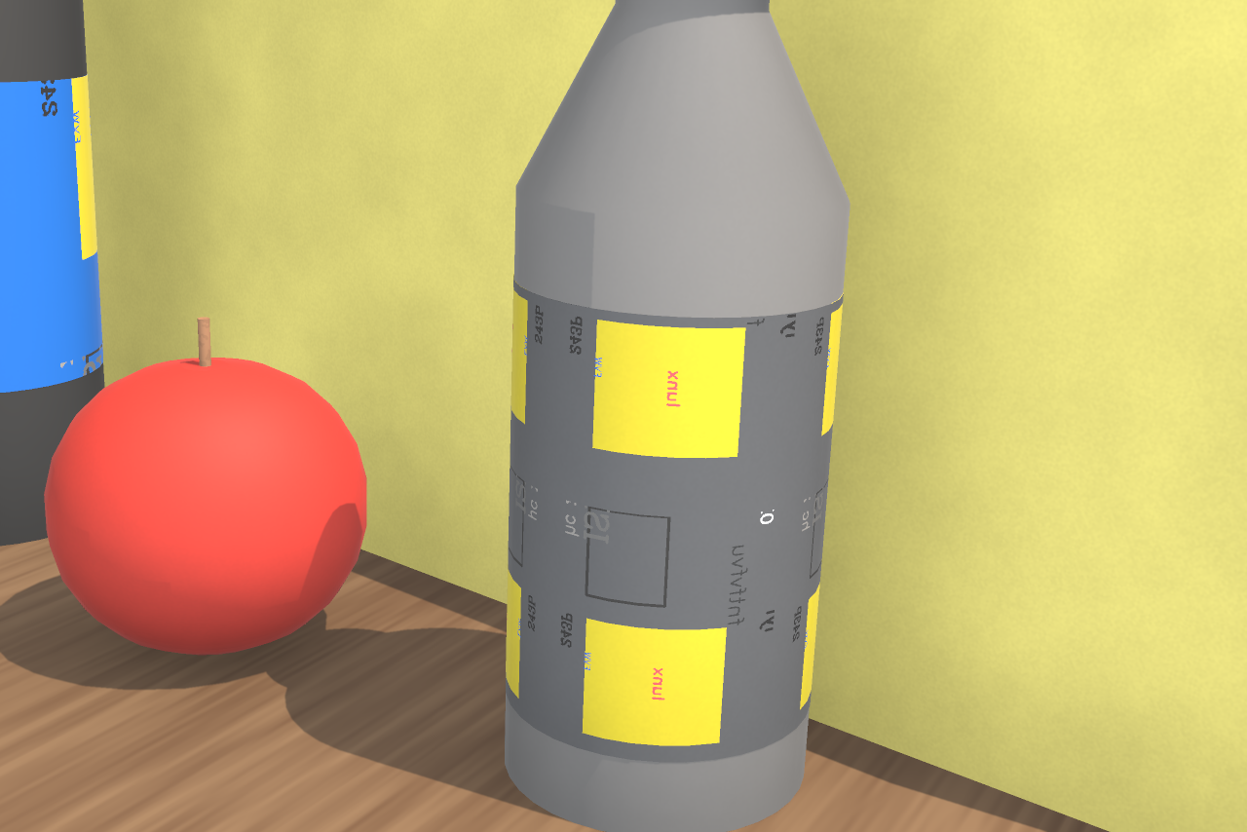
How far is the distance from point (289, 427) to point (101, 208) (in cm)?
16.0

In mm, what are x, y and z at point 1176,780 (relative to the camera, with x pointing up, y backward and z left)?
(-64, -271, -97)

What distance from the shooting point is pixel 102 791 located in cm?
28.1

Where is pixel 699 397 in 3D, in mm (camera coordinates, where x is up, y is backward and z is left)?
(3, -251, -12)

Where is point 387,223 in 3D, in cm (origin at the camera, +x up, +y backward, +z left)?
(4.6, -36.9, 5.6)

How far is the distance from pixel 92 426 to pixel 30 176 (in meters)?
0.091

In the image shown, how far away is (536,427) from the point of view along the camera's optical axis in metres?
0.265

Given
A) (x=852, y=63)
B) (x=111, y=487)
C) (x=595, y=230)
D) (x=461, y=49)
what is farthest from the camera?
(x=461, y=49)

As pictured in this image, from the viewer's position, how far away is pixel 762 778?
27.8 centimetres

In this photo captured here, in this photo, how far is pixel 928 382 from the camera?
11.28 inches

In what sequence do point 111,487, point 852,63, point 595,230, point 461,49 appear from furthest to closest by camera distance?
point 461,49 > point 111,487 > point 852,63 > point 595,230

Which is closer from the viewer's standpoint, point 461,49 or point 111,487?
point 111,487

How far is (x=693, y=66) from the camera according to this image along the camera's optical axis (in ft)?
0.811

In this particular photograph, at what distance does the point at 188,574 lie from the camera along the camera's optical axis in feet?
1.004

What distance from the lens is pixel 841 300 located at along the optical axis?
0.268 metres

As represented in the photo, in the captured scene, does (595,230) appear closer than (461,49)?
Yes

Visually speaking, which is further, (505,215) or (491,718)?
(505,215)

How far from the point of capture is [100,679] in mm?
323

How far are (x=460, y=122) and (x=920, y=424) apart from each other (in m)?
0.128

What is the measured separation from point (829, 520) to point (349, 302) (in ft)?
0.466

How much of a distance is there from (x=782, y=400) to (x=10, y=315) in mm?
215

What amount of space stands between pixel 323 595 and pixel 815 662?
0.104 m

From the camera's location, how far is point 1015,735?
0.290 meters
